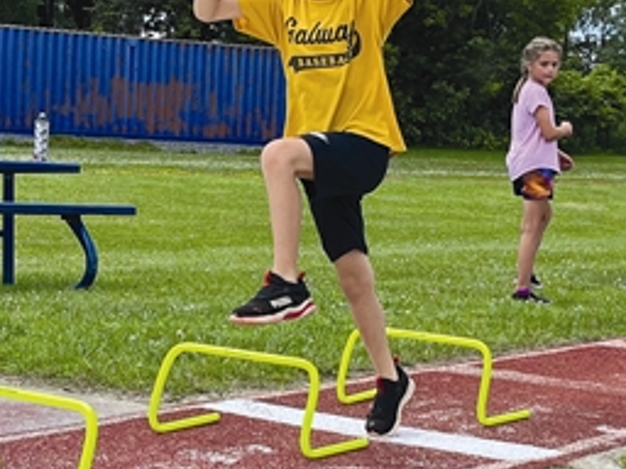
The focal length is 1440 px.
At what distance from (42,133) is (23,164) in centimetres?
1164

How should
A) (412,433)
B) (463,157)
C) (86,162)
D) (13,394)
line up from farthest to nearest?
(463,157) > (86,162) > (412,433) > (13,394)

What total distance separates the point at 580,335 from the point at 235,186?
48.4 feet

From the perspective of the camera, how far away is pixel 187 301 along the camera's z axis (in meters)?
9.67

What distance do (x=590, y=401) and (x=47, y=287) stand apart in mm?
5607

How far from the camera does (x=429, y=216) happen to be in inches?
776

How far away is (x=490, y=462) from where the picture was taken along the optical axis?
4.98 meters

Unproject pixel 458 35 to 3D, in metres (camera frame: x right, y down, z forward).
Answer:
(4.51, -6.17, 44.66)

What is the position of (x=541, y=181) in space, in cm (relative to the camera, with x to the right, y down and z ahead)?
(158, -36, 995)

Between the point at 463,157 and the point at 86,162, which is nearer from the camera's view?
the point at 86,162

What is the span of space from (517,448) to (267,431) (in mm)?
961

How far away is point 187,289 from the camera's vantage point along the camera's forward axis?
10657 millimetres

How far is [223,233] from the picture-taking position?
54.6 ft

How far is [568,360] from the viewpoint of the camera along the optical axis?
7478 mm

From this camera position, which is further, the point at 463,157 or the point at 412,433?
the point at 463,157

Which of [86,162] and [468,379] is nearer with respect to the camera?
[468,379]

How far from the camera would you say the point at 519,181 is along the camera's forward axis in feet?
33.3

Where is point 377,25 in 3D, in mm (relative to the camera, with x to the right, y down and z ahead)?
(236, -762, 5253)

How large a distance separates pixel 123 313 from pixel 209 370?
6.77ft

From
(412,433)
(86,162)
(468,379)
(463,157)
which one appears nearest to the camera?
(412,433)

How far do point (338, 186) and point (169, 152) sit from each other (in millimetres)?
28152

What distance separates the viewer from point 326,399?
6347 mm

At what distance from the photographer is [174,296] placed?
33.1ft
